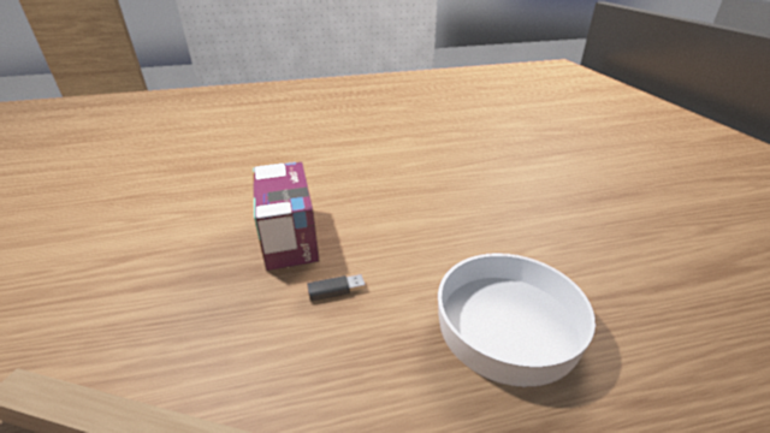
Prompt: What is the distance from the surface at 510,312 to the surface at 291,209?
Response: 17.7cm

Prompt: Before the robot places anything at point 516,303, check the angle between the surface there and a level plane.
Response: 0°

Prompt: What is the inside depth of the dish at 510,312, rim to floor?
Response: 2.1cm

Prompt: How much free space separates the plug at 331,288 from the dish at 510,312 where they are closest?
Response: 5.8cm

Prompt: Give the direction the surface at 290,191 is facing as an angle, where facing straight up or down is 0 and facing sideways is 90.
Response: 0°

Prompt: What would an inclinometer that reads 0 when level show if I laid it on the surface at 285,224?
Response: 90°

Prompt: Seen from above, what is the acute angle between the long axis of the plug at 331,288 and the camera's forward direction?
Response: 75°

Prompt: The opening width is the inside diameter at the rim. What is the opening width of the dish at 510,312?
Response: 9.6cm

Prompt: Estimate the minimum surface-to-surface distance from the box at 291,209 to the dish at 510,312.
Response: 10.6cm

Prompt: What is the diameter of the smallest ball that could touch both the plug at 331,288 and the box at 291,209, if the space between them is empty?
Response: 3.0cm

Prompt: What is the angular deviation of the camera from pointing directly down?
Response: 56°

